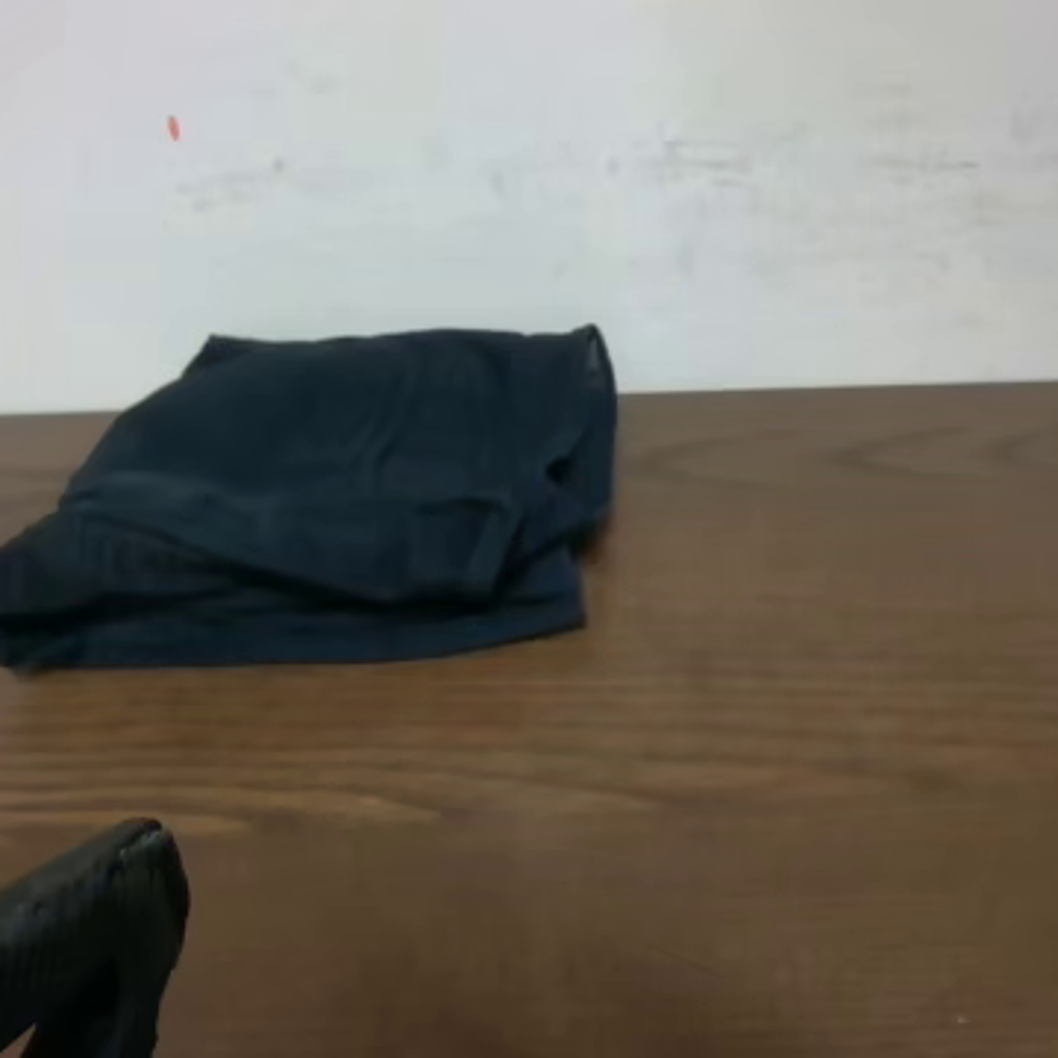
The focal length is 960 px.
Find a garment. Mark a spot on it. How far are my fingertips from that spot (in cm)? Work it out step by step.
Where the fingertips would meet: pixel (626, 868), depth ≈ 9.5 cm
Garment: pixel (339, 504), depth ≈ 40.7 cm
Forward = object depth - fingertip depth = 40.7 - 9.5 = 31.2 cm
Right of the fingertips ≈ -12.6 cm
Down from the fingertips ≈ -4.5 cm
Total distance = sqrt(forward^2 + right^2 + down^2) = sqrt(31.2^2 + (-12.6)^2 + (-4.5)^2) = 33.9 cm
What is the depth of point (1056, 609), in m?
0.418
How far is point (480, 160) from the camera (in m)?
0.544
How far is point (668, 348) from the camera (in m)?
0.606
